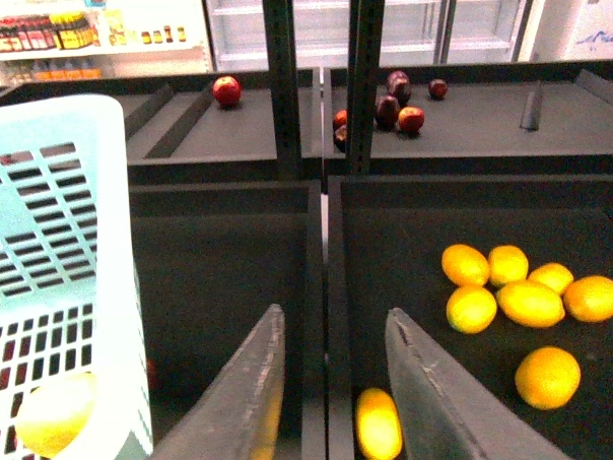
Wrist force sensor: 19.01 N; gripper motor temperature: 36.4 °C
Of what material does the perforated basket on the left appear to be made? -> It appears to be plastic.
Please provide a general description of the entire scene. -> The scene resembles a produce display with dark compartments, several of which hold yellow or red produce. A pale, perforated basket containing a yellow item stands on the left, and the tips of a gripper extend into view from below. Shelves in the background hold rows of bottles or jars.
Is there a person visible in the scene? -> No, there is not.
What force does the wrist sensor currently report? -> The wrist force sensor reports 19.01 N.
Robot, is the lemon at (x=379, y=423) under 20 cm from your finger tips? Answer yes or no. -> no
